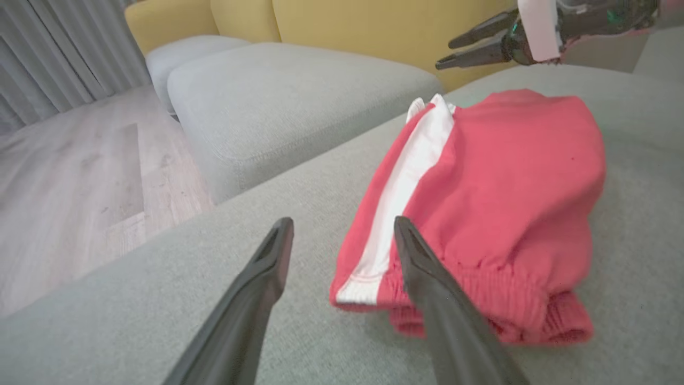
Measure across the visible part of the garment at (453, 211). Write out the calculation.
Actual span ≈ 13.2 cm
Opposite edges: (360, 204), (587, 222)
Apparent span = sqrt((587 - 360)^2 + (222 - 204)^2) = 228 px
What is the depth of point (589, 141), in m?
0.17
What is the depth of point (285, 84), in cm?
60.0
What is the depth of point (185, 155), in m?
1.22
